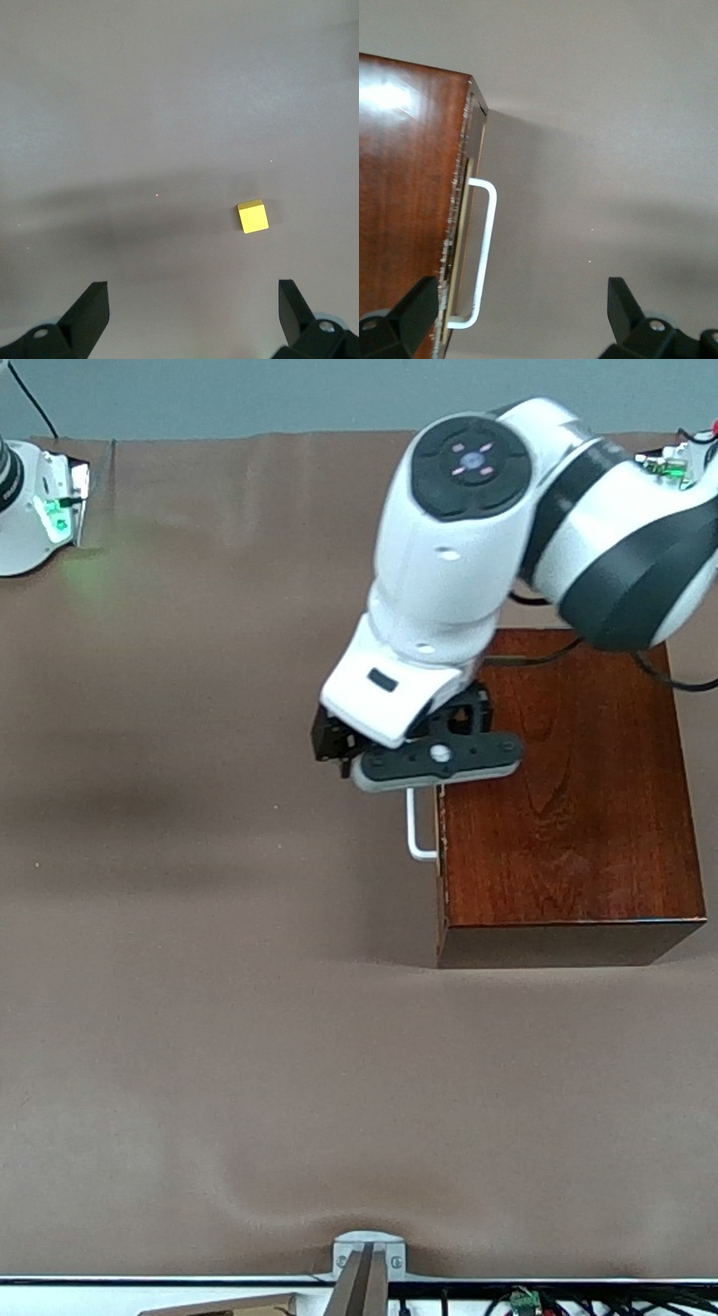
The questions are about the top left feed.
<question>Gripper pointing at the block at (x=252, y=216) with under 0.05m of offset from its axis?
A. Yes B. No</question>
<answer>B</answer>
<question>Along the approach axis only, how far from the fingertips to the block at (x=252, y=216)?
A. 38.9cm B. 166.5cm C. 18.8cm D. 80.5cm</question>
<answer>A</answer>
